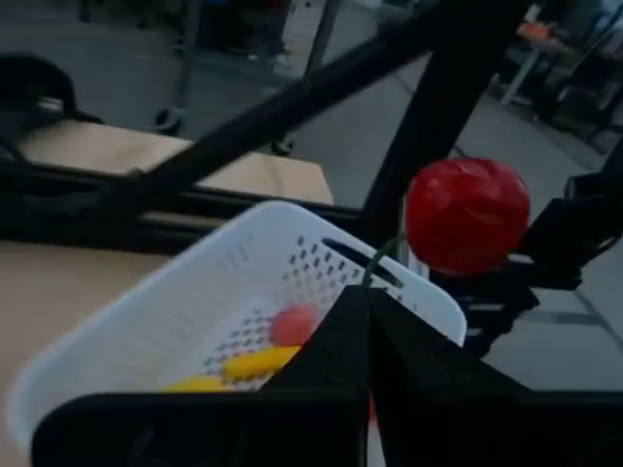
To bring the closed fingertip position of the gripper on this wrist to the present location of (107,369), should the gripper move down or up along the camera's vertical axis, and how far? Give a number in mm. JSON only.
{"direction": "down", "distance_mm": 41}

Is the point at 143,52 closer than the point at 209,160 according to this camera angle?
No

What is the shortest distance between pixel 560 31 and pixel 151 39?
3.30 metres

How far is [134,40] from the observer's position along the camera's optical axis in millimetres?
2658

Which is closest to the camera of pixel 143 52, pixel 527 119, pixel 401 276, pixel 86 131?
pixel 401 276

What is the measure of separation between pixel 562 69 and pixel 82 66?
3.74m

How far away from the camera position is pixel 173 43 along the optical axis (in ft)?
9.22

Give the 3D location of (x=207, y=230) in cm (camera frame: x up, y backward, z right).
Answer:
(0.3, -35.6, -8.7)

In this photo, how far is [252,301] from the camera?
0.30 metres

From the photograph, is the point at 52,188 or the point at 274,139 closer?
the point at 274,139

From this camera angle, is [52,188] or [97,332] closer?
[97,332]

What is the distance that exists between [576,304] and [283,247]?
2.21 m

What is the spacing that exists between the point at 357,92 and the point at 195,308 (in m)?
0.17

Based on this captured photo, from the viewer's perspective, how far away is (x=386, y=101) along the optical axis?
3.15 metres

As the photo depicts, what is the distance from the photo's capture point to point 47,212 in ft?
0.99

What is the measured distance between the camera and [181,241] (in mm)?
339

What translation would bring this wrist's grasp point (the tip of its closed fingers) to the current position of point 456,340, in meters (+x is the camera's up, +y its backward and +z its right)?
(-0.040, -0.123, 0.067)

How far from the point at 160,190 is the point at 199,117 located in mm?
1963

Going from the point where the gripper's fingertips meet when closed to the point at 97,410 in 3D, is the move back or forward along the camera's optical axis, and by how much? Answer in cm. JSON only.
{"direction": "back", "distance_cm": 7.4}

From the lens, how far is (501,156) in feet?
10.80

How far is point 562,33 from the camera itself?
11.523ft

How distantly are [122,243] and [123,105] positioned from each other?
1934mm

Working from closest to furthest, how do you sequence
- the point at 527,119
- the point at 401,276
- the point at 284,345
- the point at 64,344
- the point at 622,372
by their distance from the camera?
the point at 64,344 < the point at 401,276 < the point at 284,345 < the point at 622,372 < the point at 527,119

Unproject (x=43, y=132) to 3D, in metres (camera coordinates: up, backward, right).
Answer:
(0.093, -0.395, -0.248)

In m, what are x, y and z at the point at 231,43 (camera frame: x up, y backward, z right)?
(1.198, -2.669, -0.502)

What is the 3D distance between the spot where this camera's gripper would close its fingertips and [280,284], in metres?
0.20

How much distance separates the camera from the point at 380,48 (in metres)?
0.25
